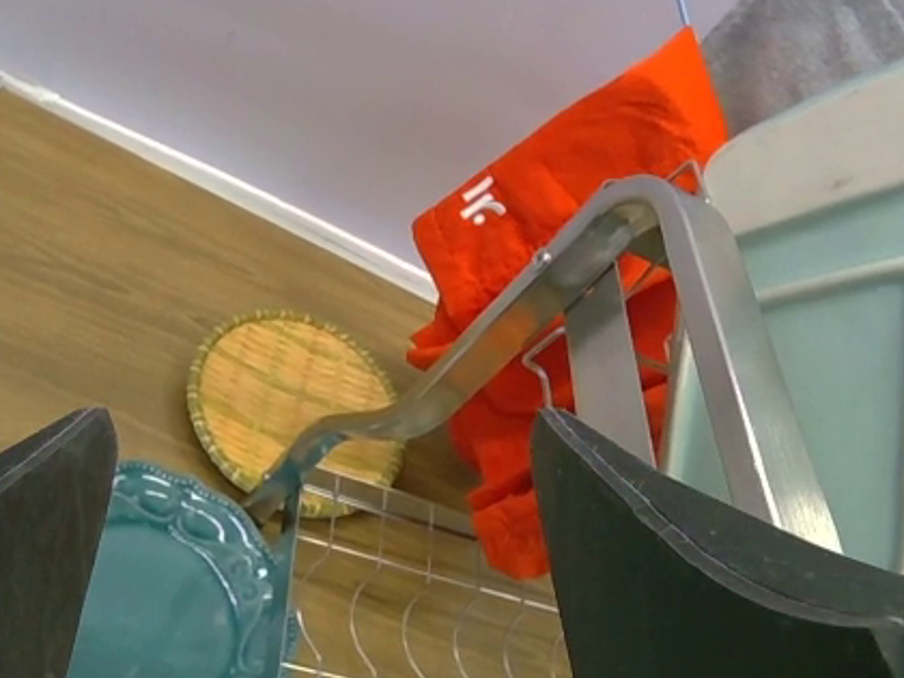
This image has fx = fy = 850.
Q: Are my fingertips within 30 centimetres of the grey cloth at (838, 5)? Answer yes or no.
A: No
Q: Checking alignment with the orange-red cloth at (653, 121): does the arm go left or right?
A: Right
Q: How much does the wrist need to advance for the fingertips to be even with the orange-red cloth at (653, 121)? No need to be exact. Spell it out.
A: Thirty-two centimetres
